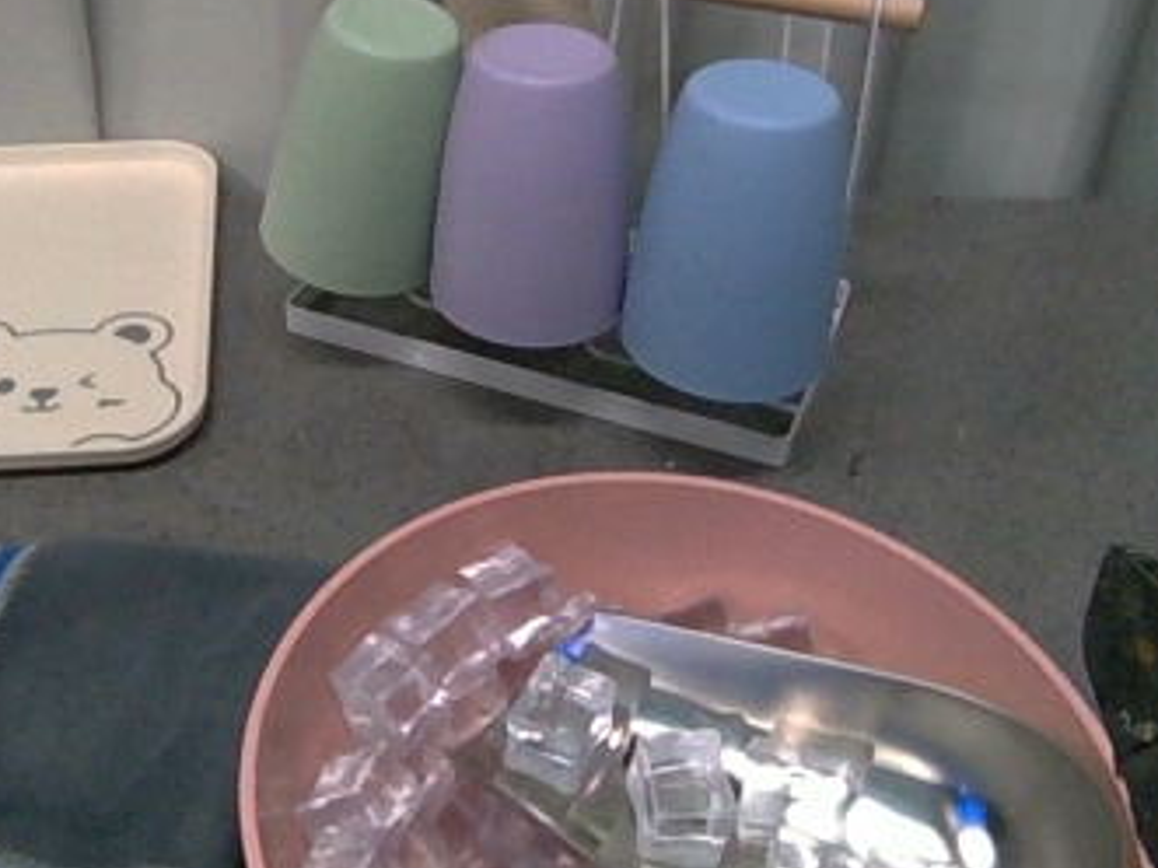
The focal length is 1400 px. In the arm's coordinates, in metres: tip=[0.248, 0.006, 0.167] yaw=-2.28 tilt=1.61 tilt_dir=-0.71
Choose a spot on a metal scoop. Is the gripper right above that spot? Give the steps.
Metal scoop: pixel (827, 817)
Where the gripper would land: below the picture
Offset right in the picture: about 0.089 m
Offset up in the picture: about 0.141 m
Picture right, in the arm's axes = (cos(yaw), sin(yaw)) = (cos(-2.28), sin(-2.28)) = (-0.651, -0.759)
Picture up, in the arm's axes = (-sin(yaw), cos(yaw)) = (0.759, -0.651)
Move = offset right * picture right + offset up * picture up = 0.089 * (-0.651, -0.759) + 0.141 * (0.759, -0.651) = (0.049, -0.159) m
New position = tip + move = (0.248, 0.006) + (0.049, -0.159) = (0.297, -0.153) m
Distance to move = sqrt(0.049^2 + (-0.159)^2) = 0.166 m
Lined up (within 0.02 m)? 0.166 >= 0.02, so no
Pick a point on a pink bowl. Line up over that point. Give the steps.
Pink bowl: pixel (372, 638)
Where the gripper would land: below the picture
Offset right in the picture: about -0.014 m
Offset up in the picture: about 0.202 m
Picture right, in the arm's axes = (cos(yaw), sin(yaw)) = (cos(-2.28), sin(-2.28)) = (-0.651, -0.759)
Picture up, in the arm's axes = (-sin(yaw), cos(yaw)) = (0.759, -0.651)
Move = offset right * picture right + offset up * picture up = -0.014 * (-0.651, -0.759) + 0.202 * (0.759, -0.651) = (0.162, -0.121) m
New position = tip + move = (0.248, 0.006) + (0.162, -0.121) = (0.410, -0.115) m
Distance to move = sqrt(0.162^2 + (-0.121)^2) = 0.202 m
Lined up already (within 0.02 m)? 0.202 >= 0.02, so no
